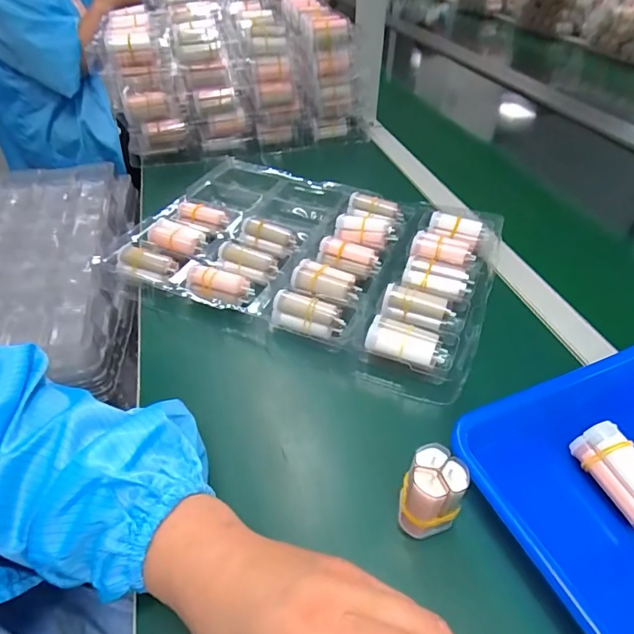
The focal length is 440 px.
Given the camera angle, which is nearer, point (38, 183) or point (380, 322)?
point (380, 322)

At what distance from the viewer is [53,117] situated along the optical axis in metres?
1.240

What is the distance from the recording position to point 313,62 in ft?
2.289

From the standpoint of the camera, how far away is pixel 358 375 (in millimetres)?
403

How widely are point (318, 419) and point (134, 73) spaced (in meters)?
0.606

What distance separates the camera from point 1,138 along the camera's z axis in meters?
1.352

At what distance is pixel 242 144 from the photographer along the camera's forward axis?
756 millimetres

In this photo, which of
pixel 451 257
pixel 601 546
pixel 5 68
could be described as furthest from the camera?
pixel 5 68

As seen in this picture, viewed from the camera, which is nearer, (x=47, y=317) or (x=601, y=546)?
(x=601, y=546)

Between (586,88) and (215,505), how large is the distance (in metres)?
1.828

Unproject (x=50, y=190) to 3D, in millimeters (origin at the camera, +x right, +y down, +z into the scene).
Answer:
(-446, -211, 739)

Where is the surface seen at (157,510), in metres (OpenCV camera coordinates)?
(-0.091, 0.111, 0.252)

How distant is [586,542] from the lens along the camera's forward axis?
0.982 ft

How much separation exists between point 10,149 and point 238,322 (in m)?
1.351

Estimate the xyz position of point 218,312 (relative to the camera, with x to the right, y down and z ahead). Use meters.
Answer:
(-0.101, -0.004, 0.452)

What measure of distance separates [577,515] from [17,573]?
1.229 ft

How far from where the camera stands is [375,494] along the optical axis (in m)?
0.346

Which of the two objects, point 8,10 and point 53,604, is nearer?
point 53,604

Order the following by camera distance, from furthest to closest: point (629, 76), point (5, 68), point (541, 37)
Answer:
point (541, 37)
point (629, 76)
point (5, 68)

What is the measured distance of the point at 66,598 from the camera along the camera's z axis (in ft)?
1.216

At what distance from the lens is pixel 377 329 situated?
40.0 cm

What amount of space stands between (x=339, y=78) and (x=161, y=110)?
29.4 centimetres

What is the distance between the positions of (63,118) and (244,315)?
1.183 metres
